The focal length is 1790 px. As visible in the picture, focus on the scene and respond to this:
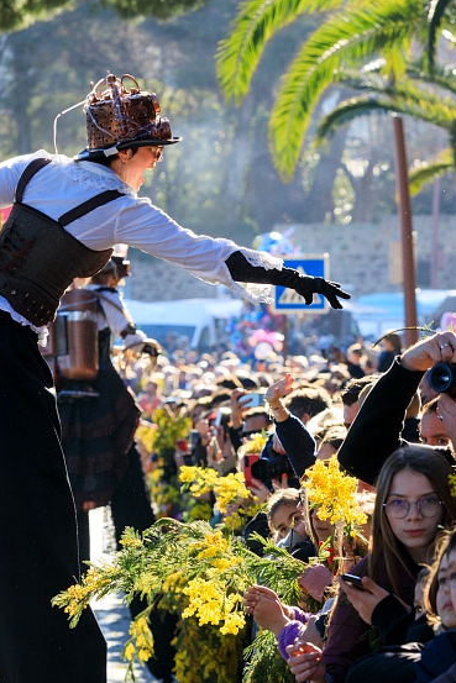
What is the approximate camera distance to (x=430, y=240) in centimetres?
6086

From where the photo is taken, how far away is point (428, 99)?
19375 millimetres

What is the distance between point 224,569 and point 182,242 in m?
1.22

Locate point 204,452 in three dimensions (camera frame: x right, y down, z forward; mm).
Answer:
(-173, 819, 13128)

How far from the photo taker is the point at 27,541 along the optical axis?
5017mm

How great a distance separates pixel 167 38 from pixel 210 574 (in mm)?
55055

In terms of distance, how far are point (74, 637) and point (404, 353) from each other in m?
1.34

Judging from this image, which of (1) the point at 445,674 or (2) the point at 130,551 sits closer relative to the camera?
(1) the point at 445,674

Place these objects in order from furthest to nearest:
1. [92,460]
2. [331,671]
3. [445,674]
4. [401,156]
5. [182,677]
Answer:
[401,156] > [92,460] > [182,677] > [331,671] > [445,674]

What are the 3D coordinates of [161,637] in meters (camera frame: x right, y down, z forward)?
(-0.41, 1.80, 10.81)

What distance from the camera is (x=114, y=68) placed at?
58.3 meters

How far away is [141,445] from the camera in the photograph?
50.6ft

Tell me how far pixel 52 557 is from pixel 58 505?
15 cm

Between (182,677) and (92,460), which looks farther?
(92,460)

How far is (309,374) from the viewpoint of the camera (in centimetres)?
1454

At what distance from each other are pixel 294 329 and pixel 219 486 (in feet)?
142

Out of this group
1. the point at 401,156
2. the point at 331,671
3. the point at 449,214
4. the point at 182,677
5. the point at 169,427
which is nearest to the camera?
the point at 331,671

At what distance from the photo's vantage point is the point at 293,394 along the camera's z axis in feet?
31.9

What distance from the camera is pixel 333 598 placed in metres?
5.43

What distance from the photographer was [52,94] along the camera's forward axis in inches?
2399

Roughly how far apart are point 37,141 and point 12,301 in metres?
55.5

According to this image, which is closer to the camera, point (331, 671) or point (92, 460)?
point (331, 671)

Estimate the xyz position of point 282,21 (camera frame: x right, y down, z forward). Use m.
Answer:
(0.48, -2.83, 15.93)
